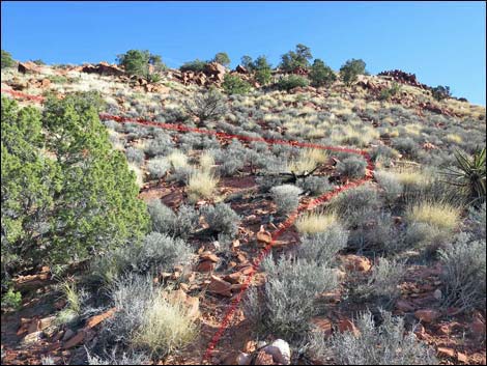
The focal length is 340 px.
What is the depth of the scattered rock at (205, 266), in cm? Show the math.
Edges: (196, 266), (215, 265)
Actual size ≈ 24.8 cm
Size in the image = √((215 − 196)² + (266 − 265)²) = 19 px
Distance from the camera = focal length × actual size / size in the image = 340 × 24.8 / 19 = 443.8 cm
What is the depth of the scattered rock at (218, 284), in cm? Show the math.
Edges: (208, 283), (231, 293)
Actual size ≈ 28.9 cm
Size in the image = √((231 − 208)² + (293 − 283)²) = 25 px
Distance from the camera = focal length × actual size / size in the image = 340 × 28.9 / 25 = 393.0 cm
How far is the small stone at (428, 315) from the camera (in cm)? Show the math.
Edges: (414, 315), (439, 315)
Actual size ≈ 23.3 cm
Size in the image = 439 − 414 = 25 px
Distance from the camera = focal length × actual size / size in the image = 340 × 23.3 / 25 = 316.9 cm
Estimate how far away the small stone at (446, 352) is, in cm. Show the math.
Edges: (437, 349), (455, 353)
Actual size ≈ 15.1 cm
Size in the image = √((455 − 437)² + (353 − 349)²) = 18 px
Distance from the camera = focal length × actual size / size in the image = 340 × 15.1 / 18 = 285.2 cm
